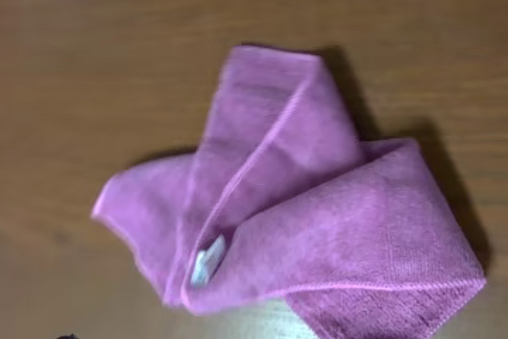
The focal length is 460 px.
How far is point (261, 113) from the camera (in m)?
0.299
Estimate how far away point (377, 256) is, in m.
0.258
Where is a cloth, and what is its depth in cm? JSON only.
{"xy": [323, 202], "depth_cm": 25.5}
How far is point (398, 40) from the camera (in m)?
0.272
